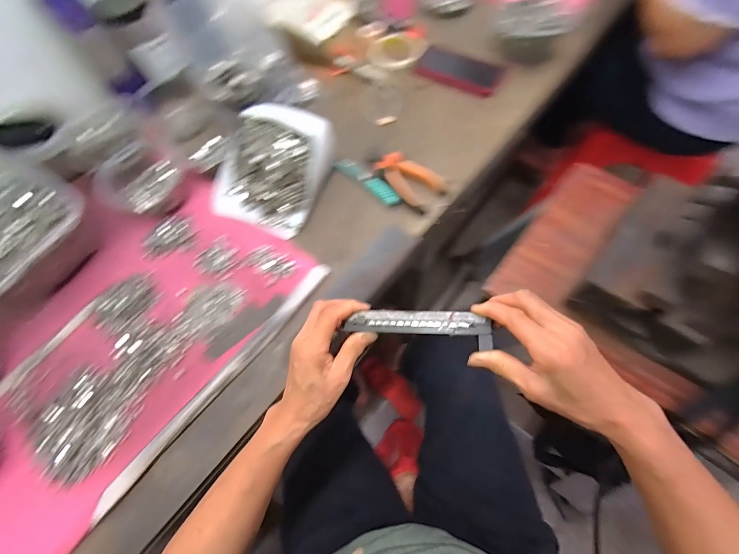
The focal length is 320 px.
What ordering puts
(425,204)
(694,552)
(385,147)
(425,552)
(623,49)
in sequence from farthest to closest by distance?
(623,49), (385,147), (425,204), (425,552), (694,552)

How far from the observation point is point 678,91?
0.673m

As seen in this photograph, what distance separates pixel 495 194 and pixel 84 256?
3.739ft

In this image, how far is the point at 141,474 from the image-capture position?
0.376 metres

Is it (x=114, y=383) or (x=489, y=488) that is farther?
(x=489, y=488)

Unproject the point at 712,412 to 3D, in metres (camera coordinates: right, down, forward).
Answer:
(0.406, 0.159, 0.380)

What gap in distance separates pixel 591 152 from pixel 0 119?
134.6 cm

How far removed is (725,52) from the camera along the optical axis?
594mm

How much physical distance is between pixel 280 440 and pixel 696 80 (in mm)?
982

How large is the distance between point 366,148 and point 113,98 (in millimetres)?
422

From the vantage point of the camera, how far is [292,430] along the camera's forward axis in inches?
12.21

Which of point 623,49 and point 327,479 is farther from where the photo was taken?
point 623,49

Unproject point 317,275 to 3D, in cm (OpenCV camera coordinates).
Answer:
(-7.3, -0.2, 45.4)

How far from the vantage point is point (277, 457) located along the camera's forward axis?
310 millimetres

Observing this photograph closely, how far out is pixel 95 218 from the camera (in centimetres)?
48.1

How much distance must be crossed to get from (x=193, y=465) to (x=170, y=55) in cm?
64.6

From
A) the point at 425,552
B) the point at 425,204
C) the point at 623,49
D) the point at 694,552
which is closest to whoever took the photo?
the point at 694,552

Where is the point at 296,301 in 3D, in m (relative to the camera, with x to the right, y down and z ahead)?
(-0.100, 0.033, 0.443)

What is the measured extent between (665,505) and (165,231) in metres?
0.638

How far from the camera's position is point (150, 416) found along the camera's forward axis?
394 millimetres

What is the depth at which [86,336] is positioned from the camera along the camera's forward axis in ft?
1.444

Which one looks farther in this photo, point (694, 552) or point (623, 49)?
point (623, 49)

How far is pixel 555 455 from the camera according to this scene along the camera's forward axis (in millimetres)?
568
